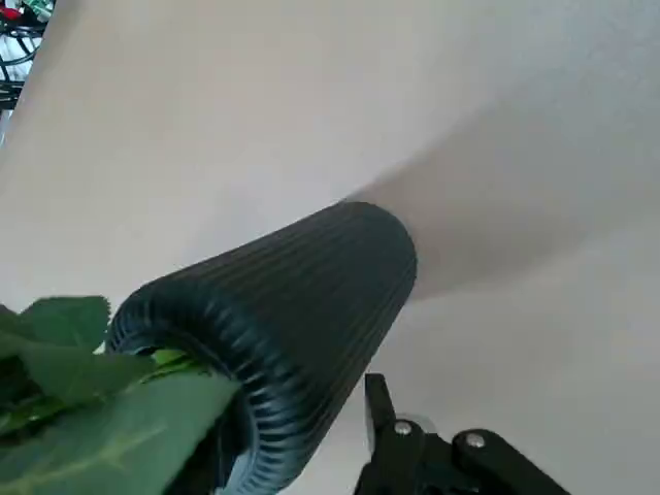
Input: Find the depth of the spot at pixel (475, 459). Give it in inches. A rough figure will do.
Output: 4 in
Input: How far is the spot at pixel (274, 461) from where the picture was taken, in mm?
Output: 119 mm
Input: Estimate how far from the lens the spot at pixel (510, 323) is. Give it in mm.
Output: 261 mm
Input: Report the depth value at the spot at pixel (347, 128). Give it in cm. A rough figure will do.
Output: 28 cm
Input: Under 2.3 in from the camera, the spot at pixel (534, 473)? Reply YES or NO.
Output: NO
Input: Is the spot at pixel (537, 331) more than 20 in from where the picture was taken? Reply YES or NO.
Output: NO
